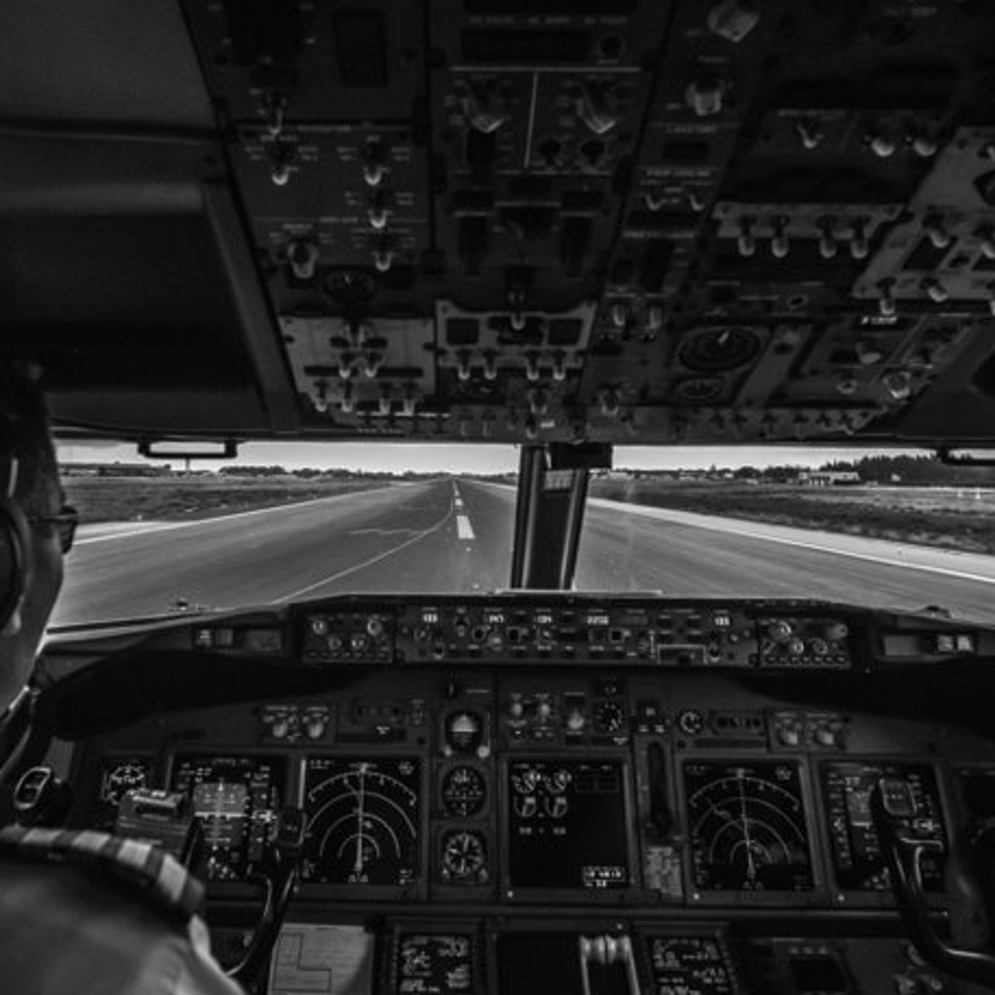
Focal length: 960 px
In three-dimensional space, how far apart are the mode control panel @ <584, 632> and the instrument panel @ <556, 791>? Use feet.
roughly 0.7 ft
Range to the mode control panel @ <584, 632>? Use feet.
roughly 4.3 ft
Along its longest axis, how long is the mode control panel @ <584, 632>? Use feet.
roughly 2.6 ft
